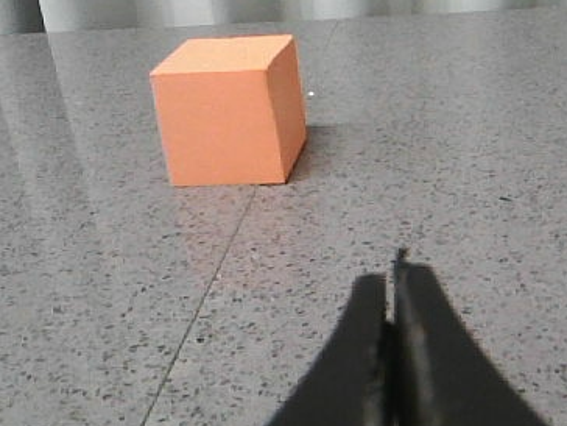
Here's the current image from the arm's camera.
Lateral offset direction of the orange cube near (228, 110) relative to the TCP: left or right? Reply in plain English. The lateral correction needed for the orange cube near (228, 110) is to the left.
how far forward must the claw go to be level with the orange cube near (228, 110)
Reply in plain English. For the fingertips to be even with the orange cube near (228, 110), the arm must advance 25.8 centimetres.
